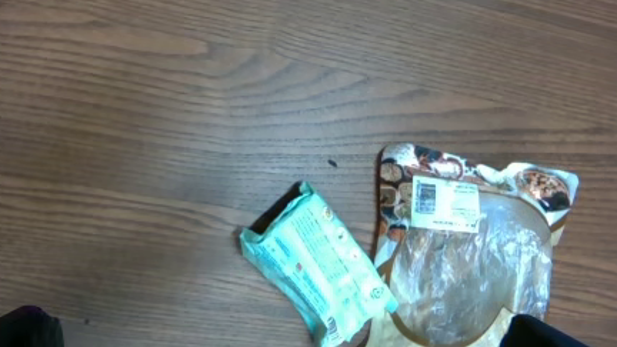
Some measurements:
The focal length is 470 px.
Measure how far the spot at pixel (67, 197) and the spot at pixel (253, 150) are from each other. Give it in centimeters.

14.0

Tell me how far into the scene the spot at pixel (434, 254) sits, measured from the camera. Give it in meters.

0.360

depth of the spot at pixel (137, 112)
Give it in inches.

13.2

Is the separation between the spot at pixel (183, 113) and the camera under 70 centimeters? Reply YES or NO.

YES

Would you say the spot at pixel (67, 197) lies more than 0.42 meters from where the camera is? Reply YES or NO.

NO

